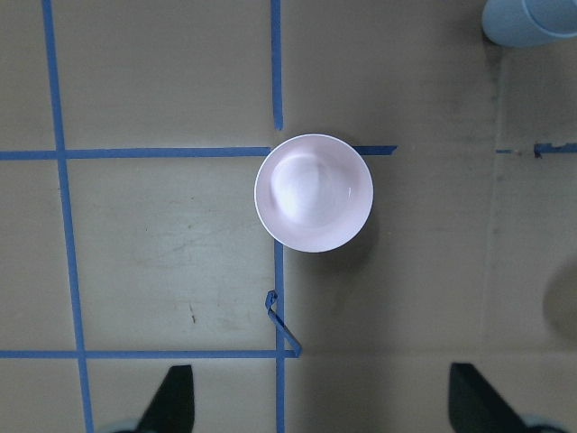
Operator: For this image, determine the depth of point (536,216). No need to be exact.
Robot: About 46 centimetres from the camera.
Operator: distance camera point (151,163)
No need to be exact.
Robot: Close to 46 centimetres.
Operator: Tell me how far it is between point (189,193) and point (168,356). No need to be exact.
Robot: About 20 centimetres.
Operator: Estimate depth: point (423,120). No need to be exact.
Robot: Around 45 centimetres.
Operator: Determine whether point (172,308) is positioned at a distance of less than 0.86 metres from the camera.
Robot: Yes.
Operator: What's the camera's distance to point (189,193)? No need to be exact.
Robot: It's 46 centimetres away.
